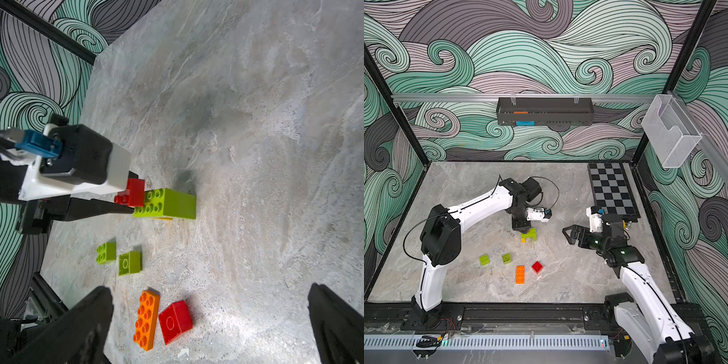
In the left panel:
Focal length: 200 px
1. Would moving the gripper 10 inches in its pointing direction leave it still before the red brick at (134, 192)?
no
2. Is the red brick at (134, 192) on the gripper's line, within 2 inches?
no
